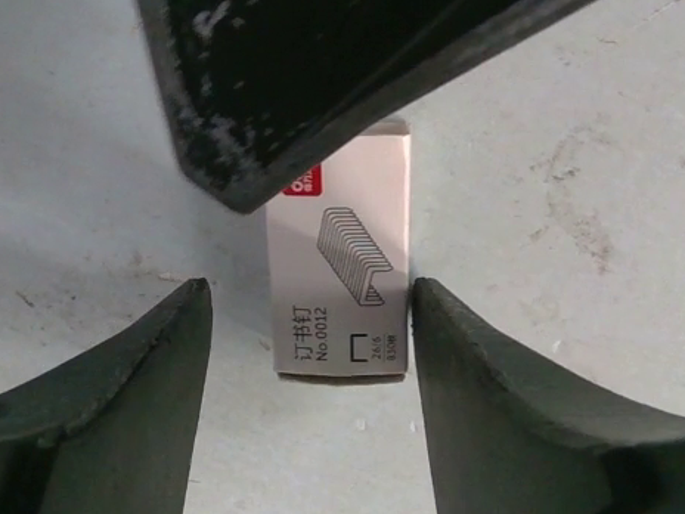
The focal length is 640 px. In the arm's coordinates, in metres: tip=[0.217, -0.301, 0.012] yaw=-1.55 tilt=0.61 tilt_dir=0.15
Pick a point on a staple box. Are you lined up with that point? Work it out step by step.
Staple box: pixel (341, 260)
Spot straight below the gripper: (310, 289)
Gap right in the picture: about 0.008 m
Gap up in the picture: about 0.012 m
Picture right, in the arm's axes = (cos(yaw), sin(yaw)) = (cos(-1.55), sin(-1.55)) = (0.021, -1.000)
Picture up, in the arm's axes = (-sin(yaw), cos(yaw)) = (1.000, 0.021)
Move = gap right * picture right + gap up * picture up = 0.008 * (0.021, -1.000) + 0.012 * (1.000, 0.021) = (0.012, -0.008) m
New position = tip + move = (0.217, -0.301) + (0.012, -0.008) = (0.229, -0.309) m
Distance to move = sqrt(0.012^2 + (-0.008)^2) = 0.014 m
Lined up (within 0.02 m)? 0.014 < 0.02, so yes
